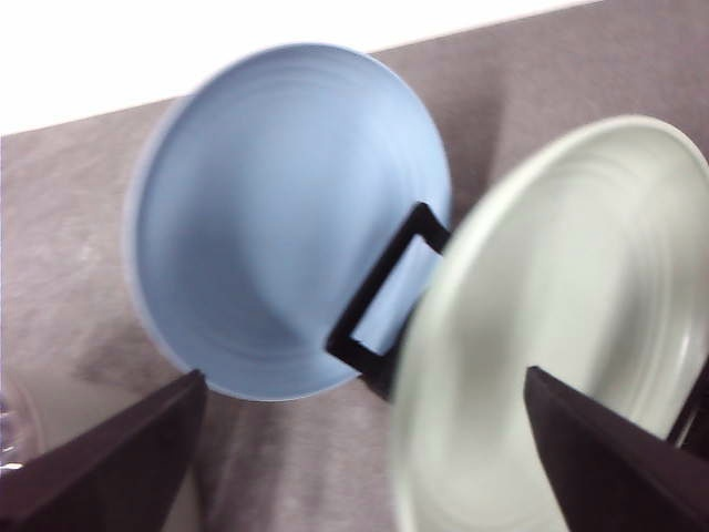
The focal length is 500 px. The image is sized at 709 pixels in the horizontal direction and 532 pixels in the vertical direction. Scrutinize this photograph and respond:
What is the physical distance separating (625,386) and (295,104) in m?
0.224

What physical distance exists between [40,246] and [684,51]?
64.5 centimetres

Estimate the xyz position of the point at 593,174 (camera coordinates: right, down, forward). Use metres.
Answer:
(0.089, -0.035, 0.196)

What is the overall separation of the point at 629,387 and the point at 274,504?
9.13 inches

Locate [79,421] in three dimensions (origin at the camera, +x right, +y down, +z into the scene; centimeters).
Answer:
(-16.5, 9.1, 29.2)

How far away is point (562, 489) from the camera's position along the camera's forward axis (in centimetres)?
9.6

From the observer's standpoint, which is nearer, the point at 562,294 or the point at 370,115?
the point at 562,294

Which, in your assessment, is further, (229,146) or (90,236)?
(90,236)

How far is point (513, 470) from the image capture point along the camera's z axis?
21.3 centimetres

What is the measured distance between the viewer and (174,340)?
256mm

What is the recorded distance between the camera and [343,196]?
31.1 cm

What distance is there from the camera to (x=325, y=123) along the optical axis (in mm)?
286

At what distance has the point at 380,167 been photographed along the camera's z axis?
313 mm

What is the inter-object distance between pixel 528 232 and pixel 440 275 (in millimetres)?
59

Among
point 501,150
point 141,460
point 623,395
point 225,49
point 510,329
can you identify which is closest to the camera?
point 141,460

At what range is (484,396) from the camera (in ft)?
0.629

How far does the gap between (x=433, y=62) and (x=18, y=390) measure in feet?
1.286

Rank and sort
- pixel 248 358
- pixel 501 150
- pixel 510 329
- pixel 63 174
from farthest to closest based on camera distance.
pixel 63 174 > pixel 501 150 > pixel 248 358 > pixel 510 329

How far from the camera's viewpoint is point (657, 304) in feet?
0.807

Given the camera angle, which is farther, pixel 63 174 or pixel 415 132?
pixel 63 174

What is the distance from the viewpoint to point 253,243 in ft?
0.942

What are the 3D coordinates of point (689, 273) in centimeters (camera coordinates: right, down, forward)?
(15.4, 0.4, 23.9)

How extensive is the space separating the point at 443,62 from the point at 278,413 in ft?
1.061
